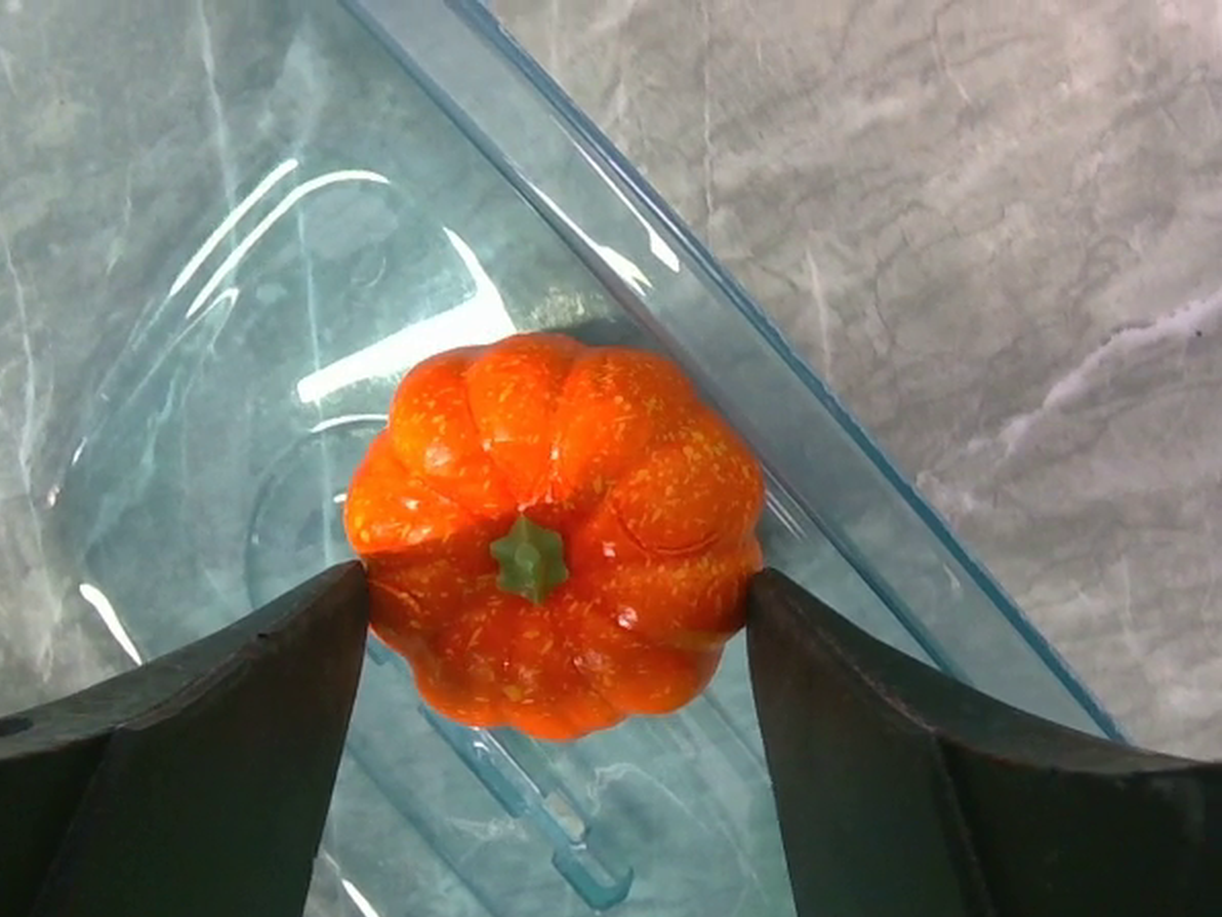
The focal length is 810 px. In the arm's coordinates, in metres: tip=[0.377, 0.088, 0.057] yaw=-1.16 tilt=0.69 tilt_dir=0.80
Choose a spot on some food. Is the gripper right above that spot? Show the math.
Food: at (550, 513)
Spot straight below the gripper: (552, 588)
Gap right in the image ~ 0.003 m
Gap up in the image ~ 0.017 m
Image right, in the arm's axes = (cos(yaw), sin(yaw)) = (cos(-1.16), sin(-1.16)) = (0.399, -0.917)
Image up, in the arm's axes = (-sin(yaw), cos(yaw)) = (0.917, 0.399)
Move = gap right * image right + gap up * image up = 0.003 * (0.399, -0.917) + 0.017 * (0.917, 0.399) = (0.017, 0.004) m
Goal = tip + move = (0.377, 0.088) + (0.017, 0.004) = (0.394, 0.092) m
Length of the move = sqrt(0.017**2 + 0.004**2) = 0.017 m
Lined up (within 0.02 m)? 0.017 < 0.02, so yes
